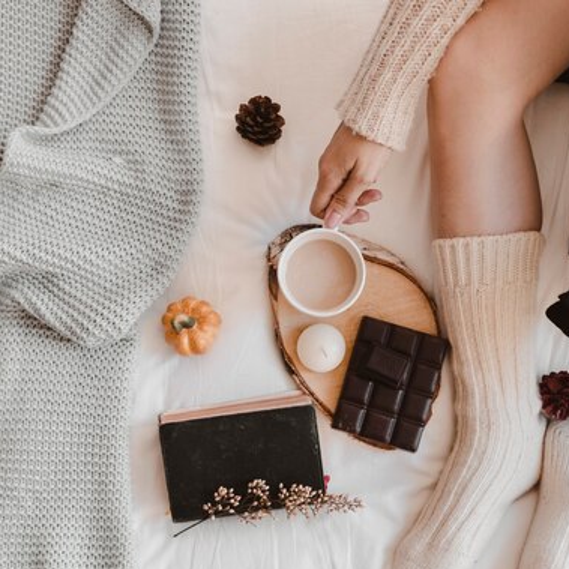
how far away is the wooden heart-shaped tray from the camera in this shot
No need to be exact. -> The distance between the lens and the wooden heart-shaped tray is 107 centimetres.
How far away does the dried flower sprig sit from the point where this was shot? No need to be exact. -> The camera is separated from the dried flower sprig by 103 centimetres.
Let me know whether the square of chocolate at column 391, row 383 is farther from the camera than 230 centimetres. -> Nope
how far apart the dried flower sprig at column 267, row 502 and the black notebook at column 237, row 449
No need to be exact. -> Measured in 3D, the distance from the dried flower sprig at column 267, row 502 to the black notebook at column 237, row 449 is 6 centimetres.
is the camera less than 50 centimetres away from the white knit sock at column 481, row 407 -> Nope
